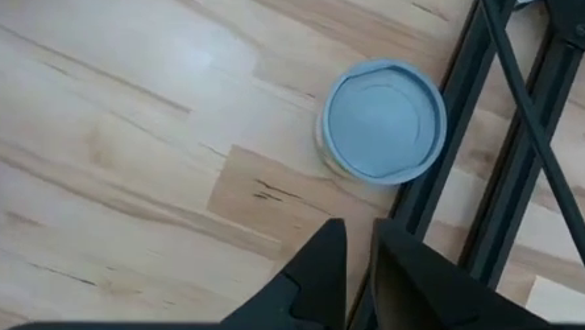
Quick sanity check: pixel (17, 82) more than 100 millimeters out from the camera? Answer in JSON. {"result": true}
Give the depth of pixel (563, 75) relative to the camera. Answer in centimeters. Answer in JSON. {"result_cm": 26.1}
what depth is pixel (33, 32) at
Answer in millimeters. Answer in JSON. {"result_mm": 263}
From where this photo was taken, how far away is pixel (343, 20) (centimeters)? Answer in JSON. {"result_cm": 27.2}
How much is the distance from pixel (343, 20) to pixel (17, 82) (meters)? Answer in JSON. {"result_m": 0.200}
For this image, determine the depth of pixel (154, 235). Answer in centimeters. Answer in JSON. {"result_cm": 26.0}
